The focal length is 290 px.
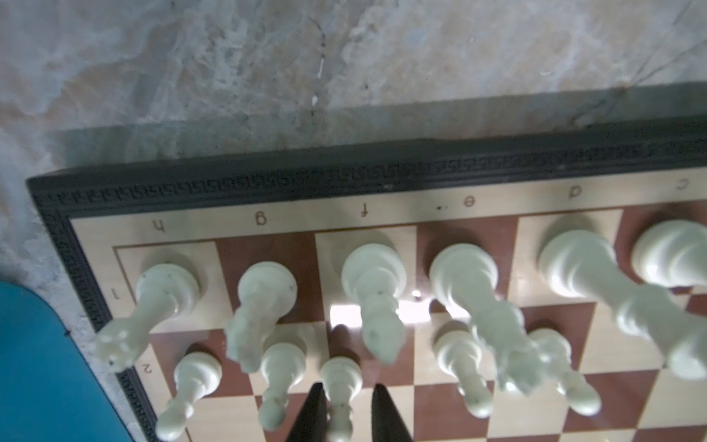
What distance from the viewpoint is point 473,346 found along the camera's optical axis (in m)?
0.098

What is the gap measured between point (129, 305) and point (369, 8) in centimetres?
11.5

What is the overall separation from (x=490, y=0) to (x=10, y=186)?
16.3cm

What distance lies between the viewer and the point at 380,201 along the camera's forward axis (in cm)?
8.6

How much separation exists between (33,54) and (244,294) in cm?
9.0

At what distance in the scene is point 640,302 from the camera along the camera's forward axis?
6.6 cm

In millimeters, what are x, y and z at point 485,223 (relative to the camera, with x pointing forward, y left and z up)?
(89, -40, -1)

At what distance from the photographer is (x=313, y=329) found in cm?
10.0

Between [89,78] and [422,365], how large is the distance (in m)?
0.140

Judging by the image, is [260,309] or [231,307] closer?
[260,309]

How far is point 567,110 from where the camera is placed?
0.093 m

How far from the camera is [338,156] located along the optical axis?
83 millimetres

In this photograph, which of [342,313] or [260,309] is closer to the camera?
[260,309]

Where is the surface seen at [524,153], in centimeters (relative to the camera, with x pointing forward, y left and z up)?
(8.2, -4.7, 1.7)

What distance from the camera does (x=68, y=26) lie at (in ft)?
0.270

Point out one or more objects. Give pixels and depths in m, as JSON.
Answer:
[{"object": "standing white pawn", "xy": [341, 390], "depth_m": 0.096}, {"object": "blue tray", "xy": [8, 368], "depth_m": 0.096}]

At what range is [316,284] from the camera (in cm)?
9.4
